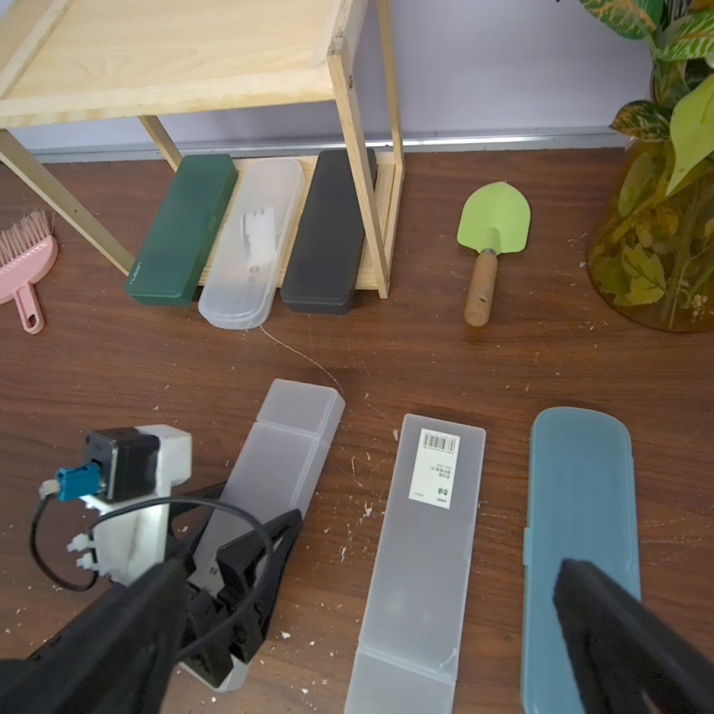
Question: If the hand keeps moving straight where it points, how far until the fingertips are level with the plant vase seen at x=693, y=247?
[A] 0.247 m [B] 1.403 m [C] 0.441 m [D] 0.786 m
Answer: A

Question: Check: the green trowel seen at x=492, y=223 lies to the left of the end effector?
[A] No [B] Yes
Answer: A

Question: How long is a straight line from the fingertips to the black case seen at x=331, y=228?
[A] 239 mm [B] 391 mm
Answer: B

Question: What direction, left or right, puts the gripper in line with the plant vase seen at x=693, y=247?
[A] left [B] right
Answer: B

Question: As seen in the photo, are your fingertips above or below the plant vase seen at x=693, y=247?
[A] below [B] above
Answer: A

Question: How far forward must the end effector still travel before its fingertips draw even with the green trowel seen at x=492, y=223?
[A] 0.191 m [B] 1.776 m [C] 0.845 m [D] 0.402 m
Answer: D

